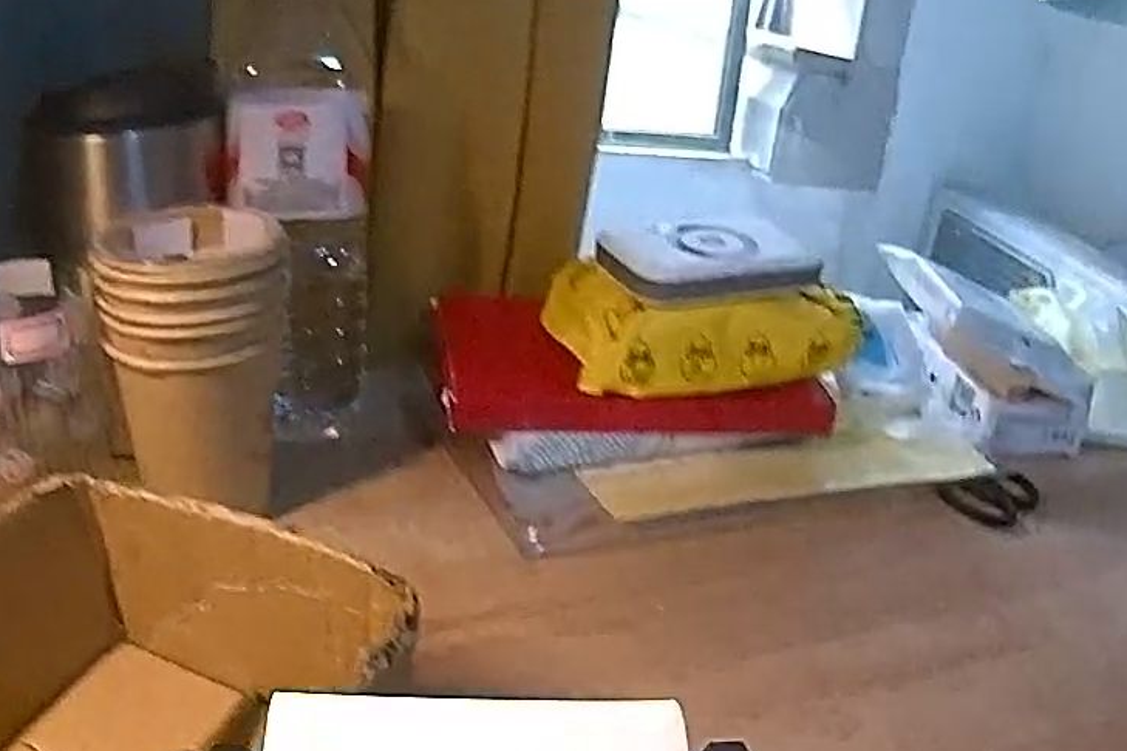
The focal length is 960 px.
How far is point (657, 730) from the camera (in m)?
0.122
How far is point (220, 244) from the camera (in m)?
0.354
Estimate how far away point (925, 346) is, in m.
0.476
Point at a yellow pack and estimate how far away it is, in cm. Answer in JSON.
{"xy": [631, 346], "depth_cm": 39.1}
